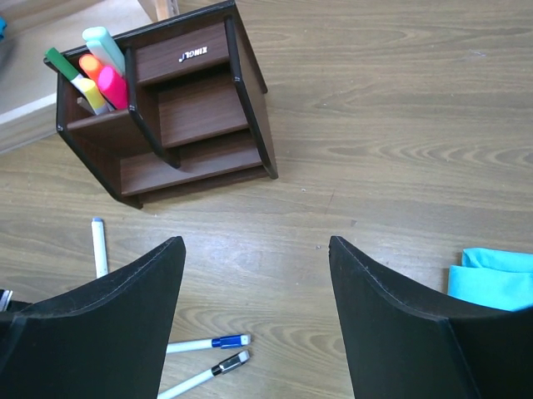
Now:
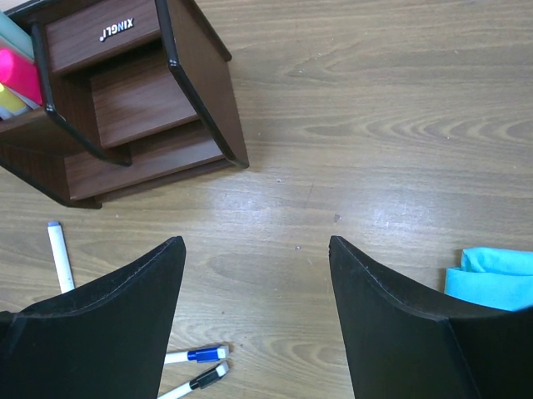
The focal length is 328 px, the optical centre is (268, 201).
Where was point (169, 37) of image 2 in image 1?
[236, 60]
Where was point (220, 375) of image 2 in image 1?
[242, 360]
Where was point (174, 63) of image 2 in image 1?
[238, 79]
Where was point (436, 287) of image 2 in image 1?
[441, 284]
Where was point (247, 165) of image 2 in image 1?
[277, 177]
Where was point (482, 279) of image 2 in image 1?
[480, 273]
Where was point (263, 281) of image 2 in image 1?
[286, 276]
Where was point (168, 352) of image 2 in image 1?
[192, 340]
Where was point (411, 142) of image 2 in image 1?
[417, 163]
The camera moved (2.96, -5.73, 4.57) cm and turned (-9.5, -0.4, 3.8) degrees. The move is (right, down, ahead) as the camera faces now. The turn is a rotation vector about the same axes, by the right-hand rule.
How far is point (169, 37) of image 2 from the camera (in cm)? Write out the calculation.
In image 1: (236, 60)
Lens distortion: small
With the camera's turn undone = (236, 60) rotated by (9.5, 0.4, -3.8) degrees = (223, -7)
Shift in x = 223 − 169 = 54 px
Pixels from centre = 223 − 268 = -45 px
Depth = (focal length × move right − pixels from centre × move ahead) ÷ shift = (328 × 2.96 − (-45) × 4.57) ÷ 54 = (970.88 − (-205.65)) ÷ 54 = 1176.53 ÷ 54 = 21.8 cm
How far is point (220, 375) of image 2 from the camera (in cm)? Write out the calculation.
In image 1: (242, 360)
Lens distortion: small
With the camera's turn undone = (242, 360) rotated by (9.5, 0.4, -3.8) degrees = (254, 298)
Shift in y = 298 − 375 = -77 px
Pixels from centre = 298 − 201 = 97 px
Depth = (focal length × move down − pixels from centre × move ahead) ÷ shift = (328 × (-5.73) − 97 × 4.57) ÷ (-77) = (-1879.44 − 443.29) ÷ (-77) = -2322.73 ÷ (-77) = 30.2 cm
